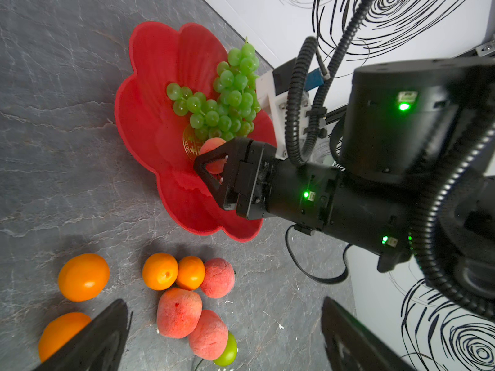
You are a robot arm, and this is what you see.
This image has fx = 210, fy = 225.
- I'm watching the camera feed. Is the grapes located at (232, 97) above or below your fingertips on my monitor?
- Above
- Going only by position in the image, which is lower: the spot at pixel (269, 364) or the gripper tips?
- The spot at pixel (269, 364)
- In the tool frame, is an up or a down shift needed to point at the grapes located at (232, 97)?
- Up
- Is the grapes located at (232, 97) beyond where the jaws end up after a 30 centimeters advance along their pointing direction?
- No
